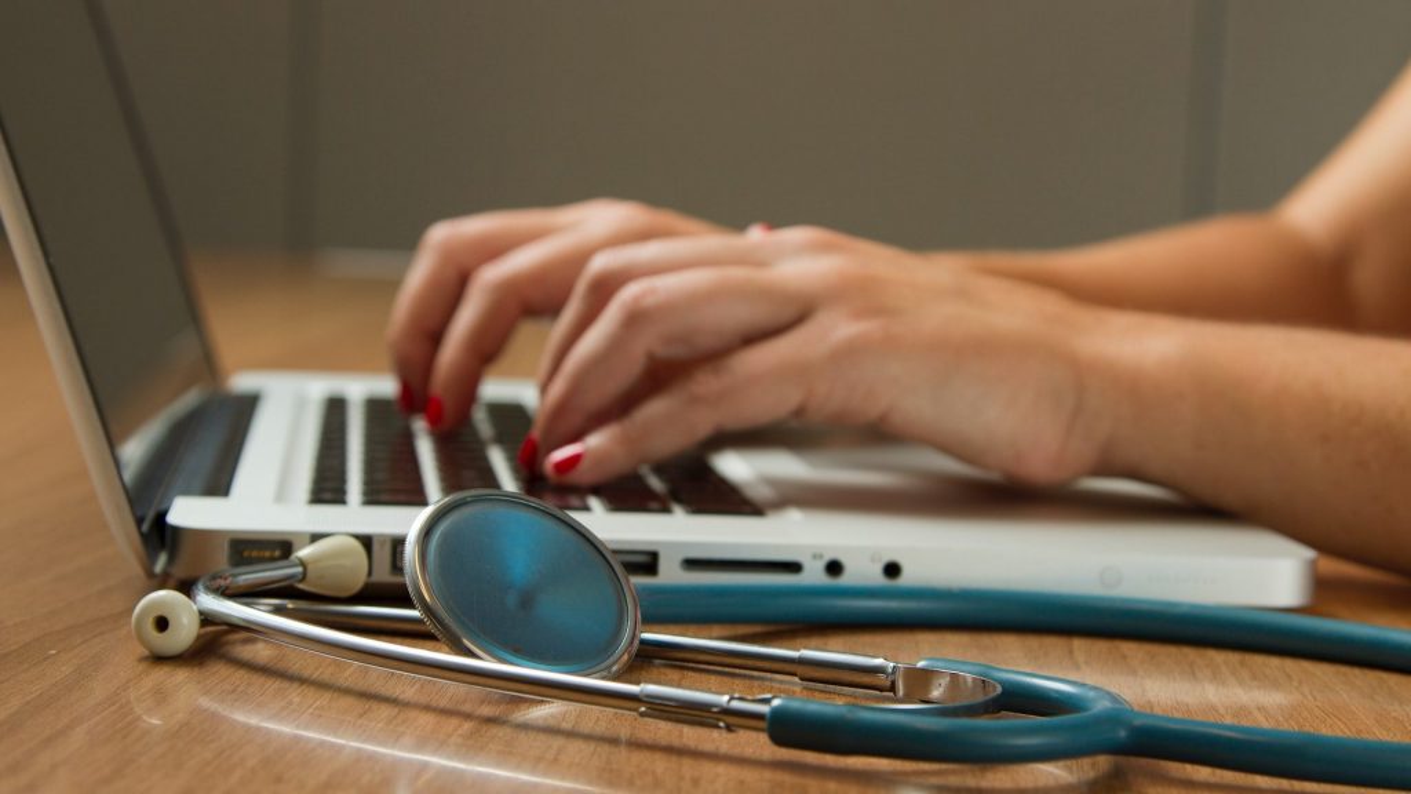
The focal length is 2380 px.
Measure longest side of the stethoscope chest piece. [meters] 0.05
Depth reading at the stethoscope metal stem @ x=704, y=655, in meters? 0.50
